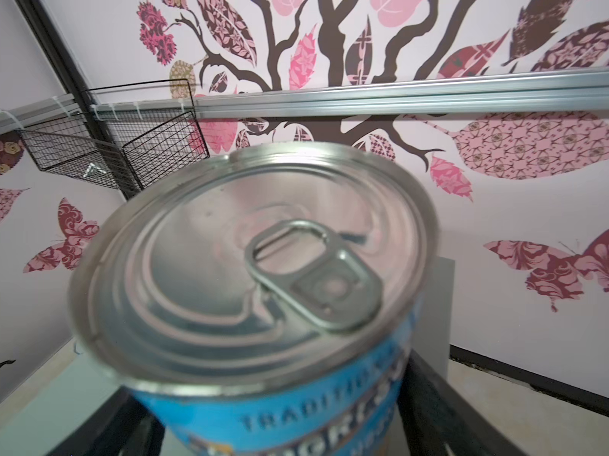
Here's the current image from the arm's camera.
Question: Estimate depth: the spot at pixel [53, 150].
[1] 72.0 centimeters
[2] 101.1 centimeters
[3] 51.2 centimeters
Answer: 3

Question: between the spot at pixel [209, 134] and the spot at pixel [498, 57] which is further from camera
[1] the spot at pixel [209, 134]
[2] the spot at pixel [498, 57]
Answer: 1

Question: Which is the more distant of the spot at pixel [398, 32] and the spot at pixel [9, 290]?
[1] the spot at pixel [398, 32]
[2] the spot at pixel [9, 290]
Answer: 2

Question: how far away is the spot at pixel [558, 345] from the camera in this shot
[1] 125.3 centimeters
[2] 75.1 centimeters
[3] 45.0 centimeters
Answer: 3

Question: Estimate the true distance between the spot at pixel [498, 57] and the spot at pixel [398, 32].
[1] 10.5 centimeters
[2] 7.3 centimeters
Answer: 1

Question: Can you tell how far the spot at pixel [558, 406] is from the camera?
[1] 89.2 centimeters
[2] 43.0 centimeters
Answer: 2

